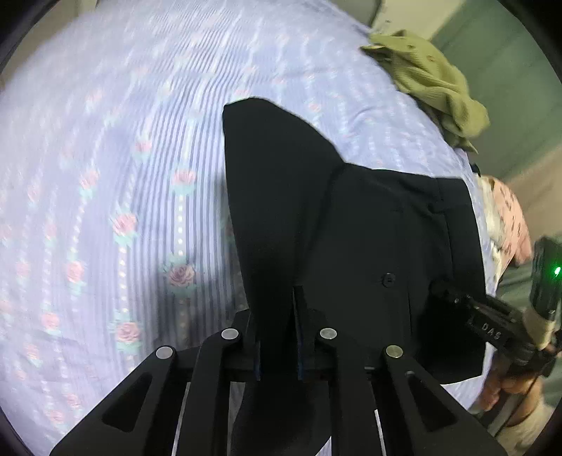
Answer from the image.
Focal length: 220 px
Input: how much behind the bed at (105, 175) is the olive-green garment at (432, 84)
In mm, please. No need to be exact.
Output: 215
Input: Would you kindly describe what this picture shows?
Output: A dark garment lies on a bed with a floral striped sheet, with a green cloth in the background, a black gripper at the bottom and another robotic gripper held by a hand at the right.
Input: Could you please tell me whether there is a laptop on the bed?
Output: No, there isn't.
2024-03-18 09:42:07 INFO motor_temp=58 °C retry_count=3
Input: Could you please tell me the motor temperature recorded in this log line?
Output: The recorded motor temperature is 58 °C.
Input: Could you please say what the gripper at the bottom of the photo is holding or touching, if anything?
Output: A dark piece of clothing.
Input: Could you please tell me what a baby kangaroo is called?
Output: A joey.
